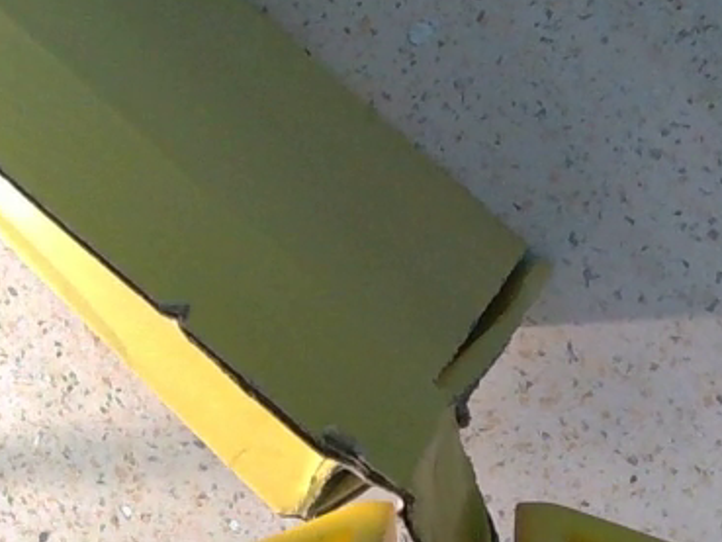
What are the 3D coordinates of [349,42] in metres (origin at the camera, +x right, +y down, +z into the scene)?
(-0.003, -0.075, 0.250)

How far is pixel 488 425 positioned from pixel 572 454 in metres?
0.027

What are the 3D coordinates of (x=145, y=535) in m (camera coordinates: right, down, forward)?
(-0.074, 0.092, 0.278)

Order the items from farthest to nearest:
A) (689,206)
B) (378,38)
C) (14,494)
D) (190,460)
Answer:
(14,494) > (190,460) > (378,38) > (689,206)

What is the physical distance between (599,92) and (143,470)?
19.9cm

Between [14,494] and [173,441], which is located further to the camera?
[14,494]

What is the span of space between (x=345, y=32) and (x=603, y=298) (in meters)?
0.119

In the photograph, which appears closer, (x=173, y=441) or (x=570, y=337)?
(x=570, y=337)

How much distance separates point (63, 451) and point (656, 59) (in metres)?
0.242

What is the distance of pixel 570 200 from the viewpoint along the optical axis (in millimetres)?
229

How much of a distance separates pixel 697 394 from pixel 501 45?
122mm

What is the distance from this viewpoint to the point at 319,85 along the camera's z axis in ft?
0.776

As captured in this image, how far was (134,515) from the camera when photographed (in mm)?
279

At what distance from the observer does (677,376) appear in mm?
220

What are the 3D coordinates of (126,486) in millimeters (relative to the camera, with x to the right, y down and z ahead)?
(-82, 75, 280)

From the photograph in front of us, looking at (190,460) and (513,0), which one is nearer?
(513,0)

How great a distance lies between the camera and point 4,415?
0.295 meters

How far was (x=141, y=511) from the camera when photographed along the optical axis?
27.8 centimetres

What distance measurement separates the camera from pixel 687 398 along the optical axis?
219 mm

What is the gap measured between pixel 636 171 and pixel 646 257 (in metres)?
0.026

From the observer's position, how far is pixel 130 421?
0.279 metres

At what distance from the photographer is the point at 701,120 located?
8.50 inches

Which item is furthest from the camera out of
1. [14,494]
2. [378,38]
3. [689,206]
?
[14,494]
